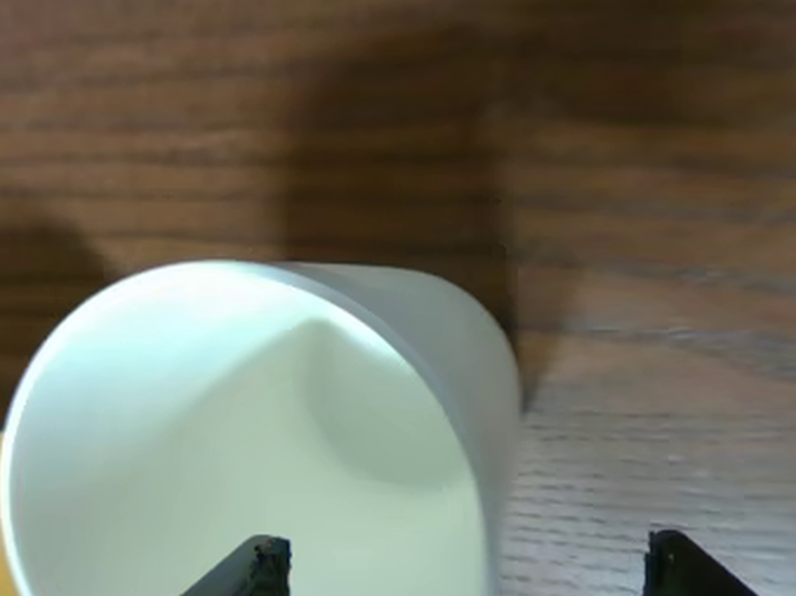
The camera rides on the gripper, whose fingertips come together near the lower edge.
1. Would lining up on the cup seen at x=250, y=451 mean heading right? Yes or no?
No.
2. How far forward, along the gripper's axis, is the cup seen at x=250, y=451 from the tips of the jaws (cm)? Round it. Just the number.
6
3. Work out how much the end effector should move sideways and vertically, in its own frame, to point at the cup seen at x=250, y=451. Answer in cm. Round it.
left: 4 / down: 3
